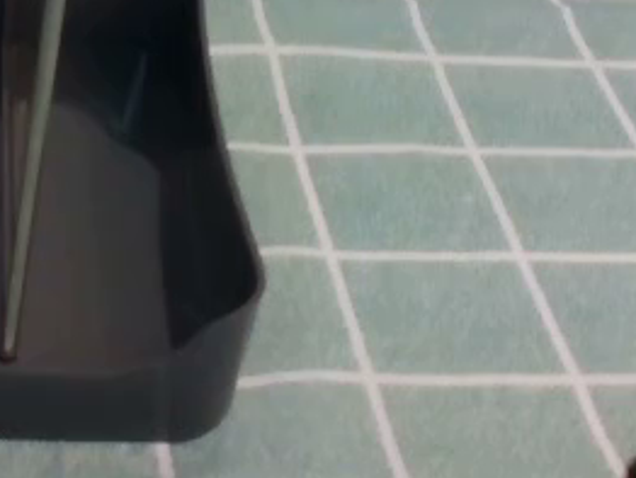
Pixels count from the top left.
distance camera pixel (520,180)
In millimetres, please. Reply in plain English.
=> The distance from the camera to pixel (520,180) is 411 mm.
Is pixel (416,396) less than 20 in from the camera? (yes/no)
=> yes
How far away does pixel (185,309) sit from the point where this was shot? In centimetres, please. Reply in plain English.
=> In camera coordinates, pixel (185,309) has a depth of 34 cm.
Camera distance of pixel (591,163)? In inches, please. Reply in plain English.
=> The range from the camera to pixel (591,163) is 17 in.
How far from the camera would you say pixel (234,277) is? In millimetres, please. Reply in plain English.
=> Pixel (234,277) has a depth from the camera of 331 mm.
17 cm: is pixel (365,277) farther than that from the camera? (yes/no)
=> yes
